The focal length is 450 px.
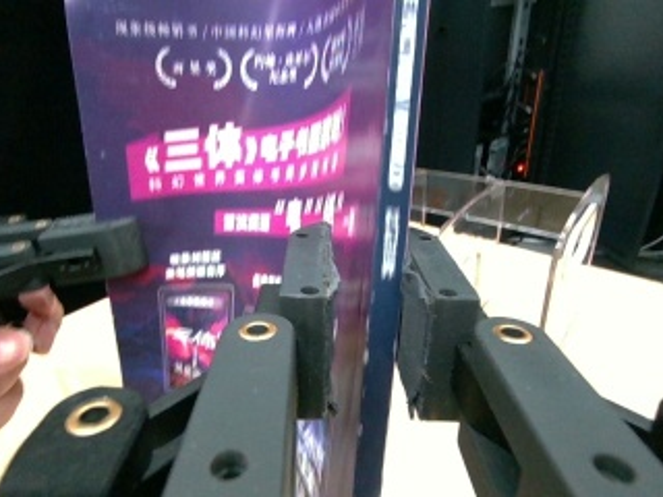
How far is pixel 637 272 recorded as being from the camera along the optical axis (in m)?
1.676

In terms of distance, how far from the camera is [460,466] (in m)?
0.288

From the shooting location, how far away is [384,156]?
0.080 meters

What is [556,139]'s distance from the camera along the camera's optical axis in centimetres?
184.8

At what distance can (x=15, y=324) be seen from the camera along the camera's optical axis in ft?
0.660

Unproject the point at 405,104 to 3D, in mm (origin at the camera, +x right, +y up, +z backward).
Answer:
(13, 25, -78)

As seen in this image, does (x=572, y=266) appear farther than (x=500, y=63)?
No

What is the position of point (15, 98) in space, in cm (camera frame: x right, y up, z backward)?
(-64.5, 30.7, -89.6)

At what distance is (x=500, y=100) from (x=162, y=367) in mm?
1936

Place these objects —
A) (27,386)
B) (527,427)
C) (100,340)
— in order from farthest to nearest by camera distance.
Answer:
1. (100,340)
2. (27,386)
3. (527,427)

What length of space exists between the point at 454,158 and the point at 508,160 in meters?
0.534

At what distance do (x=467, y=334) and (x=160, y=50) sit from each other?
0.162 metres

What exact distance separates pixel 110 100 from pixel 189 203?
2.03 inches

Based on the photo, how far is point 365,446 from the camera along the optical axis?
8.9 centimetres

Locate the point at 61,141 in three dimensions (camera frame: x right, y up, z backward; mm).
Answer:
(-599, 236, -977)

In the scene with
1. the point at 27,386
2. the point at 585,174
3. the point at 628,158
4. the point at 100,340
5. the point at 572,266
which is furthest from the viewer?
the point at 585,174

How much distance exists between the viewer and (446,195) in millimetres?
438

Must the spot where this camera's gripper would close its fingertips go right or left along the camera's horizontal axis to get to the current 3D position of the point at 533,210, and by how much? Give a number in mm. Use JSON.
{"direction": "right", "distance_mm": 166}

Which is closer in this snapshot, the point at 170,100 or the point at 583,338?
the point at 170,100

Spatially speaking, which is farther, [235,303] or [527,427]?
[235,303]

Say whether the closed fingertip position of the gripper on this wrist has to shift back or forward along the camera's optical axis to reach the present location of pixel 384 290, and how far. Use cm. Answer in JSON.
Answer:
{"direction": "back", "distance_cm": 2.6}

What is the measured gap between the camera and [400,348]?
0.288ft

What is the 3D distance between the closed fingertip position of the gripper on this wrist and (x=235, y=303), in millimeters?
114

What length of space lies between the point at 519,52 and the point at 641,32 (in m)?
0.495

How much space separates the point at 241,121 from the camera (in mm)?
186

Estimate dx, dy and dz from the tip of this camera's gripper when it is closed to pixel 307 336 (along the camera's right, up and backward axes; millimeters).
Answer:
(-10, -6, 36)

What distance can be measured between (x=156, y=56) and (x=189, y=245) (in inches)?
3.13
